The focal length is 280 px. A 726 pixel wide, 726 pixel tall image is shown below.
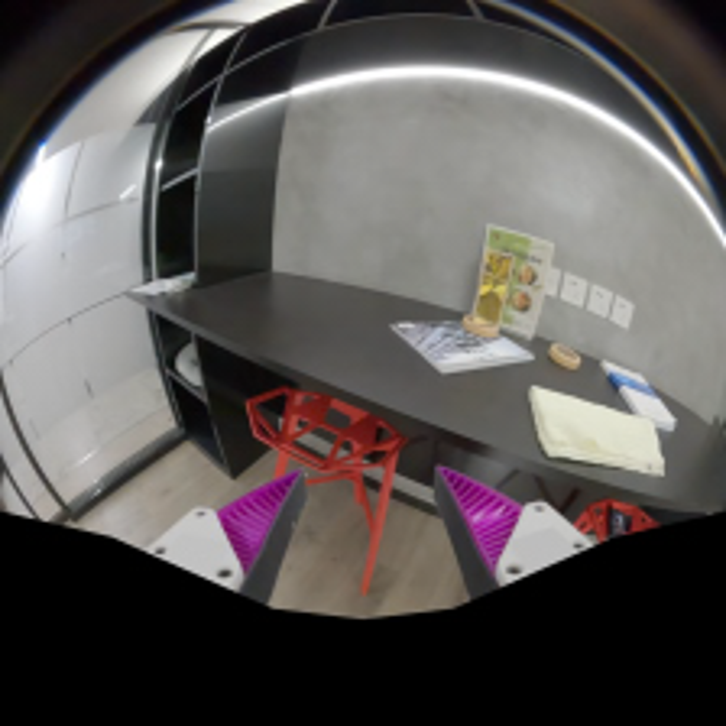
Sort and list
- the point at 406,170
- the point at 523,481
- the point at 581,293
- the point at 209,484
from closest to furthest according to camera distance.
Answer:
the point at 581,293
the point at 406,170
the point at 523,481
the point at 209,484

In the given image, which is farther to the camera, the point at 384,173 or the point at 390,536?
the point at 390,536

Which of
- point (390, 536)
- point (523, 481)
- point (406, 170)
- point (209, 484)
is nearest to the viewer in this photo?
point (406, 170)

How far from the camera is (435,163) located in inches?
29.23

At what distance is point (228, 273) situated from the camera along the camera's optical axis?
1037 millimetres

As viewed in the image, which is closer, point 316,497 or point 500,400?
point 500,400

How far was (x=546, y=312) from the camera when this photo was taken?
2.473ft

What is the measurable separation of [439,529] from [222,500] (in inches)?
43.40

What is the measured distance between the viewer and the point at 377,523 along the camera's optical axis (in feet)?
2.589

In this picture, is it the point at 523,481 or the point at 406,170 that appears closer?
the point at 406,170

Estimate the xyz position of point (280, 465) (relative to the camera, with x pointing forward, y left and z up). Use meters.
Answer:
(0.970, 0.307, -0.380)

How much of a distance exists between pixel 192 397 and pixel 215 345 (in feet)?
2.428

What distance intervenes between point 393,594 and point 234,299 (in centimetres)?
128.2

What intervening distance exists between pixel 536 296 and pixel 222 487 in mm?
1625

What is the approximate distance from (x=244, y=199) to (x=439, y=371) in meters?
1.032

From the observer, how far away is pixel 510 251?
27.79 inches

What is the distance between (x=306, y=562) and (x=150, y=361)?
1280mm

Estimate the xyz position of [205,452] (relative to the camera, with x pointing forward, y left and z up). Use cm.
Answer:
(136.1, 88.8, -50.6)

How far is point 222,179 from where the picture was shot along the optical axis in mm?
821

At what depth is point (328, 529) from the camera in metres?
1.153

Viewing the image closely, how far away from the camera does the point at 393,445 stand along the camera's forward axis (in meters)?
0.699

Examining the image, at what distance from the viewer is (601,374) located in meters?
0.610

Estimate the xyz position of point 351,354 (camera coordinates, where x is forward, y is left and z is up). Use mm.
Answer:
(560, 23, 15)
